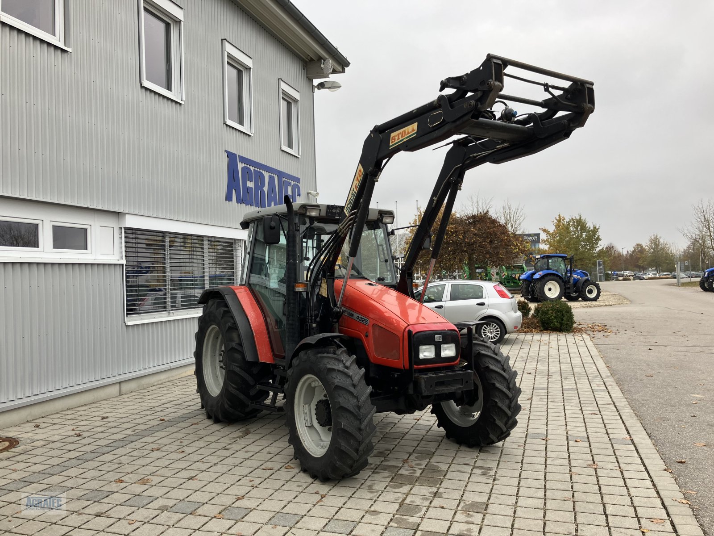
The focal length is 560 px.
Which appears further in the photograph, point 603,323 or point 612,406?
point 603,323

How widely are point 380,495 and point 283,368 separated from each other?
6.29ft

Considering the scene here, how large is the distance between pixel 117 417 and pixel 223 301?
1.99m

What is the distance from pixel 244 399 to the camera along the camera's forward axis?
6.05 meters

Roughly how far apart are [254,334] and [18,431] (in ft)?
9.58

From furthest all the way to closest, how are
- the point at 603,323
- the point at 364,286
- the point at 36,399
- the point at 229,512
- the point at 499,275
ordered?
the point at 499,275
the point at 603,323
the point at 36,399
the point at 364,286
the point at 229,512

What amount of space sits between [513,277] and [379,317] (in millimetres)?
31962

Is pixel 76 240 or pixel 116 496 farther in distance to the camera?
pixel 76 240

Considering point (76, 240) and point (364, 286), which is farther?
point (76, 240)

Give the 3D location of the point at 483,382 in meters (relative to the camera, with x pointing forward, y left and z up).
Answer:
(5.07, -1.16, -1.05)

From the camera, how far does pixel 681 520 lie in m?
3.70

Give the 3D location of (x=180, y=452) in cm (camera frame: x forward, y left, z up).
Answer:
(536, 170, -178)

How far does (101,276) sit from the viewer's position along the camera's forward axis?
307 inches

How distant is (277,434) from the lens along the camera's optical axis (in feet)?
19.5

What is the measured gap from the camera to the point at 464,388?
4.80 m

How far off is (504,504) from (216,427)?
3.47 meters

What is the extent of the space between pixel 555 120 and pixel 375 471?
3.27m

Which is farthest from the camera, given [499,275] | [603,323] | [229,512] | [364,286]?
[499,275]

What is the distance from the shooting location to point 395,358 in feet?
15.4

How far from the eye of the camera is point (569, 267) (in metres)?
31.5

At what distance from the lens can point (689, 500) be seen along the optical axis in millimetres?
4043

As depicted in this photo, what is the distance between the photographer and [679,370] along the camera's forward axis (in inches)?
367

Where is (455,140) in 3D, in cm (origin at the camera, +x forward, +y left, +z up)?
(511, -90, 117)
